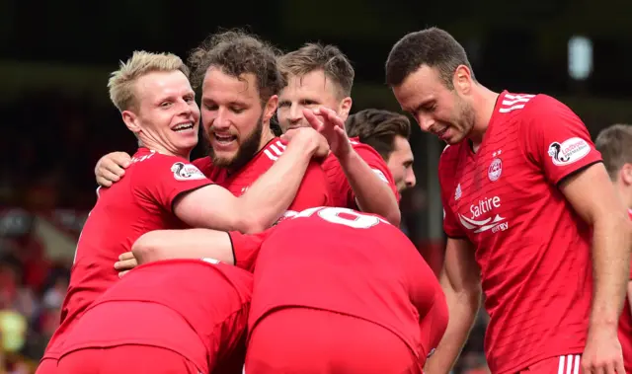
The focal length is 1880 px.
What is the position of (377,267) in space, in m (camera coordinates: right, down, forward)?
(0.21, 0.28, 6.44)

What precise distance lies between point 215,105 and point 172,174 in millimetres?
810

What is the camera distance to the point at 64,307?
26.0ft

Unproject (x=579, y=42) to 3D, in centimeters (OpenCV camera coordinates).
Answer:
(507, -278, 3628)

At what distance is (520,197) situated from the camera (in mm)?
8156

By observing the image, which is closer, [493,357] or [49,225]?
[493,357]

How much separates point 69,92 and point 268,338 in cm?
2608

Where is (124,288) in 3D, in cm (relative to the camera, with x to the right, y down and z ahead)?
(-65, 35, 644)

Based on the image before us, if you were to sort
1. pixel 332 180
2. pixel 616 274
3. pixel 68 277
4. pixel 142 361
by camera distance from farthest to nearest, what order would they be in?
pixel 68 277 > pixel 332 180 > pixel 616 274 > pixel 142 361

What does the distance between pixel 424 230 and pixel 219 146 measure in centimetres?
2338

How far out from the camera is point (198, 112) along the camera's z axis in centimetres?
898

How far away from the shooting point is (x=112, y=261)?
25.5 feet

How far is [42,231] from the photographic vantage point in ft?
88.1

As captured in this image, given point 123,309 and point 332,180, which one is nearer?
point 123,309

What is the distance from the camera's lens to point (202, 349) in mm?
6211

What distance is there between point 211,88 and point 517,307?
171 cm

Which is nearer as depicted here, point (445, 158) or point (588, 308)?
point (588, 308)

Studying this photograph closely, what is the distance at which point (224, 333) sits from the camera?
256 inches

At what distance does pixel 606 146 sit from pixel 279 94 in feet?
6.13

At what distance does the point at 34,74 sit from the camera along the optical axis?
1215 inches

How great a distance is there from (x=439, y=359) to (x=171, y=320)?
3.42m

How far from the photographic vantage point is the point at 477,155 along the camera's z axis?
8.64 metres

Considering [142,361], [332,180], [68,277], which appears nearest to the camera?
[142,361]
